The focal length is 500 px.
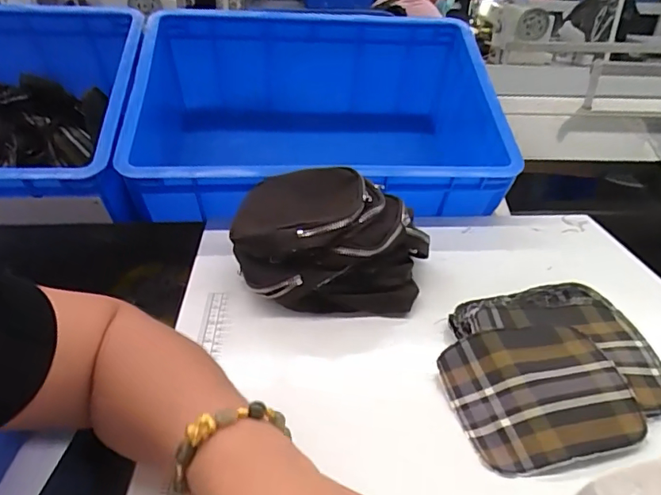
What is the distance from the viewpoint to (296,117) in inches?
36.17

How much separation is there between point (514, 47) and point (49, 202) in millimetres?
1300

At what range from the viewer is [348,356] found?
0.452 meters

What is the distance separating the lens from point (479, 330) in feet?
1.435

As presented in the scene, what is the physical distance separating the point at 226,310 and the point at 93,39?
531 mm

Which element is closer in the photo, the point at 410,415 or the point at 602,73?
the point at 410,415

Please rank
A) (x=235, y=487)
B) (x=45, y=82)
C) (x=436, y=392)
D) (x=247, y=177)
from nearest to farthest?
(x=235, y=487) → (x=436, y=392) → (x=247, y=177) → (x=45, y=82)

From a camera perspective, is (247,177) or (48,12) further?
(48,12)

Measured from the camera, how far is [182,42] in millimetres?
786

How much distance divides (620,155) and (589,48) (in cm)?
80.5

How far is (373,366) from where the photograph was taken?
0.445 metres

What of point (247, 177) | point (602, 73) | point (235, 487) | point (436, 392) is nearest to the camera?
point (235, 487)

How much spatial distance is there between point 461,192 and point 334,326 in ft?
0.976

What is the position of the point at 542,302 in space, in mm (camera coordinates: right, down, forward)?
(207, 53, 483)

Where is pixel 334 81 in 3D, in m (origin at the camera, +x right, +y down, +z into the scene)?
(0.008, -0.309, 0.926)

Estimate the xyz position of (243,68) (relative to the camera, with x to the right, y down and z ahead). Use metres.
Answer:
(-0.149, -0.307, 0.853)

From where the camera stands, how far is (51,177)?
0.592 metres

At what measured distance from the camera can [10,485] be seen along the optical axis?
2.291 ft

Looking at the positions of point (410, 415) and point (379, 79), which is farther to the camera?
point (379, 79)

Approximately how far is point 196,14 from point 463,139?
48.8 cm

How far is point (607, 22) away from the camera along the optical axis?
1.853m

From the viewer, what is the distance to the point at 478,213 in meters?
0.705

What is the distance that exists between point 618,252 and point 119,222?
0.642 m
